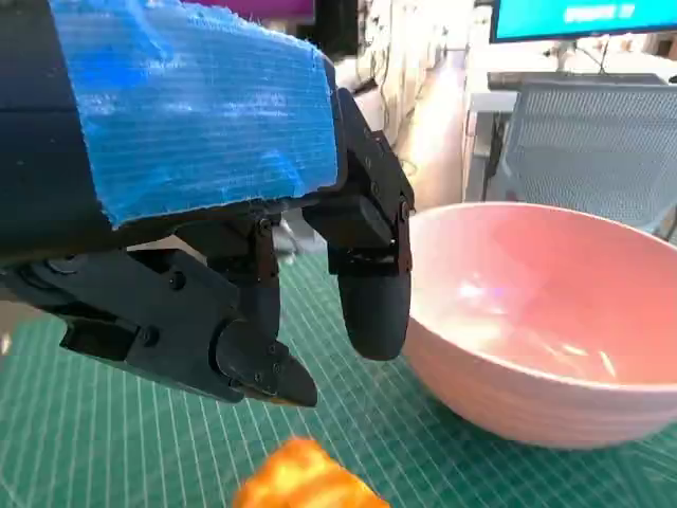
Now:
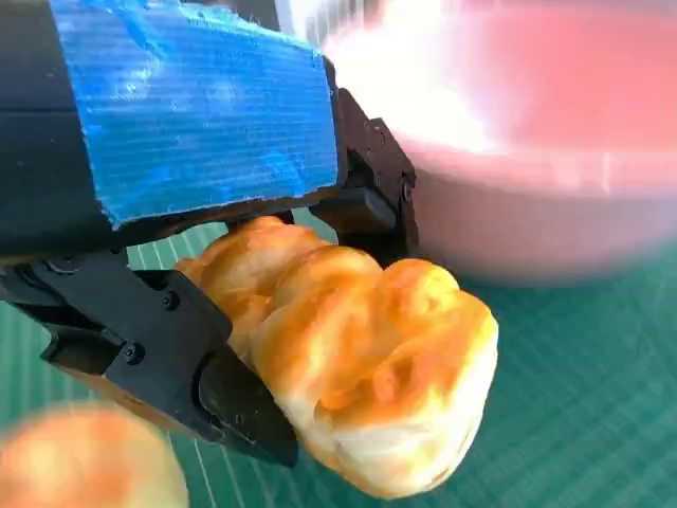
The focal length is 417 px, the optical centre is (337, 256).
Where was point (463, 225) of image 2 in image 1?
[489, 396]
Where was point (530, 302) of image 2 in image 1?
[543, 462]
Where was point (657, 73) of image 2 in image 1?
[639, 273]
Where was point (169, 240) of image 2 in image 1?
hidden
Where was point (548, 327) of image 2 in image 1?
[561, 490]
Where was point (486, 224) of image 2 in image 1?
[508, 399]
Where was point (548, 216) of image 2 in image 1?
[558, 400]
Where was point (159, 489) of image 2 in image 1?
out of view
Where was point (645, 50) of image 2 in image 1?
[628, 254]
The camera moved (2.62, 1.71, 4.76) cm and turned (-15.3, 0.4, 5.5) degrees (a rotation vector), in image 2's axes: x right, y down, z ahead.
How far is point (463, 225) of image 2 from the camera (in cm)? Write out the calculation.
Match in image 1: (489, 396)
Lens distortion: small
Without the rotation = (489, 396) rotated by (15.3, -0.4, -5.5) degrees = (486, 266)
Parallax in y = 266 - 225 = 41 px
Pixels from centre = 266 - 256 = 10 px
Depth = (focal length · move down - pixels from centre · move ahead) / parallax = (417 · 1.71 - 10 · 4.76) / 41 = (713.07 - 47.6) / 41 = 665.47 / 41 = 16.2 cm
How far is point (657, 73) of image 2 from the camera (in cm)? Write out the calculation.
Match in image 1: (639, 273)
Lens distortion: small
Without the rotation = (639, 273) rotated by (15.3, -0.4, -5.5) degrees = (640, 130)
Parallax in y = 130 - 73 = 57 px
Pixels from centre = 130 - 256 = -126 px
Depth = (focal length · move down - pixels from centre · move ahead) / parallax = (417 · 1.71 - (-126) · 4.76) / 57 = (713.07 - (-599.76)) / 57 = 1312.83 / 57 = 23.0 cm
